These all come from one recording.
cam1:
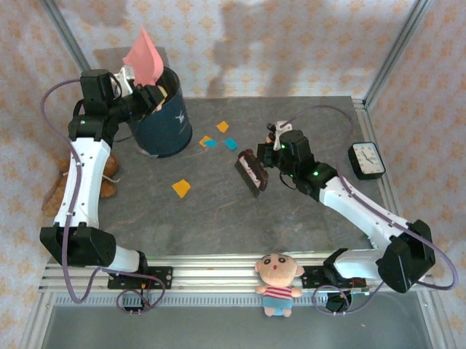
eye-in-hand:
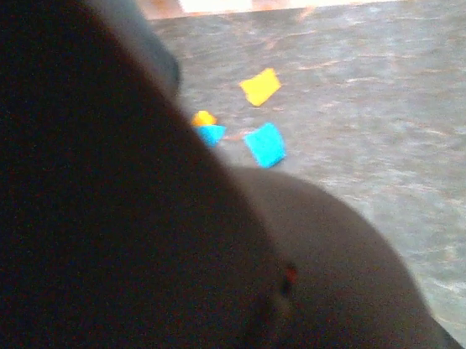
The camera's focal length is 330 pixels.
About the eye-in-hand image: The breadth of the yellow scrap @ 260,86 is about 50 mm.
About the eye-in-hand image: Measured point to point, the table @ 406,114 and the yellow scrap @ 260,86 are 184 mm apart.
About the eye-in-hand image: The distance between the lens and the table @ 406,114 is 356 mm.
